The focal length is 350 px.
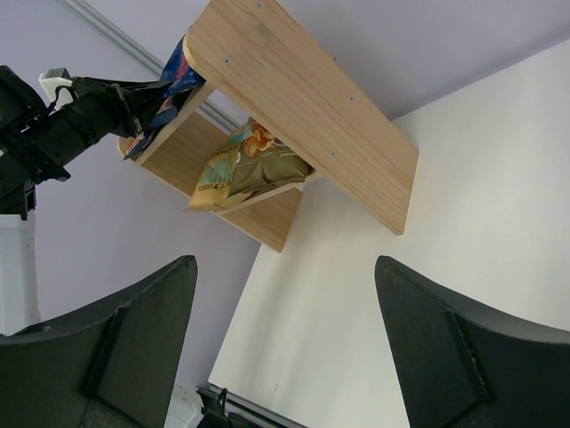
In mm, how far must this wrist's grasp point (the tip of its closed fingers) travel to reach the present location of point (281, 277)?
739

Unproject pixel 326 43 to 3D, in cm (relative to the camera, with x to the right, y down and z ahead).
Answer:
(8.3, -38.0, 75.7)

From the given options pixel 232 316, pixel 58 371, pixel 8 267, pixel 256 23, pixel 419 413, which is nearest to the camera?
pixel 58 371

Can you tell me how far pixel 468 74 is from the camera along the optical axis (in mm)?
716

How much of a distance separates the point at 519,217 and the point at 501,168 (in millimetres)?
103

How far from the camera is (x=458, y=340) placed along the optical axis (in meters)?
0.077

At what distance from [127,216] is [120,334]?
2.855 feet

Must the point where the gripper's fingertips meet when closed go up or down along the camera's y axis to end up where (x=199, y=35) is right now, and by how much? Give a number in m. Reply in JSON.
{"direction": "up", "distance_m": 0.254}

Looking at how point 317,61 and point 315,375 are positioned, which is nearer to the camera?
point 317,61

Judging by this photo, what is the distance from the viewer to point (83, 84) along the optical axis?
18.22 inches

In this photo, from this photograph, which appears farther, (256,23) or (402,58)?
(402,58)

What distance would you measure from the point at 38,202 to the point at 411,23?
0.868 metres

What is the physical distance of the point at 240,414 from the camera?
72.1 centimetres

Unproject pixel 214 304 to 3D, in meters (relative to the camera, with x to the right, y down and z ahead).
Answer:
(-0.208, 0.242, 0.973)

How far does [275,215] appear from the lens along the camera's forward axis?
95.1 cm

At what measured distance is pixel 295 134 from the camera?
0.521 m

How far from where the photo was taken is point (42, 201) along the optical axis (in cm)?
77.3

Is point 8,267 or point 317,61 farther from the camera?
point 317,61

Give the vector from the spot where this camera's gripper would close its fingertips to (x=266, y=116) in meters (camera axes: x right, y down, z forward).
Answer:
(-0.029, -0.163, 0.345)

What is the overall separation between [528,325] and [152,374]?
3.87 inches

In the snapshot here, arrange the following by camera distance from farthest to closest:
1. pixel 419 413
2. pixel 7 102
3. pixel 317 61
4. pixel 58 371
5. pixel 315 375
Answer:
1. pixel 315 375
2. pixel 317 61
3. pixel 7 102
4. pixel 419 413
5. pixel 58 371

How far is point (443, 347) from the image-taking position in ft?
0.277

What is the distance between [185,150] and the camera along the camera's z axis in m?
0.814

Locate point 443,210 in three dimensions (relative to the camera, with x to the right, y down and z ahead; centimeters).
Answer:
(26.8, -1.2, 60.2)

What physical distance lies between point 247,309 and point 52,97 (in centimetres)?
63.9

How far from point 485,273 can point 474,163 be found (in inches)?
8.34

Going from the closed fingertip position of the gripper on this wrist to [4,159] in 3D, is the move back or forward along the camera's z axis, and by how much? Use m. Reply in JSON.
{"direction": "forward", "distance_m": 0.239}
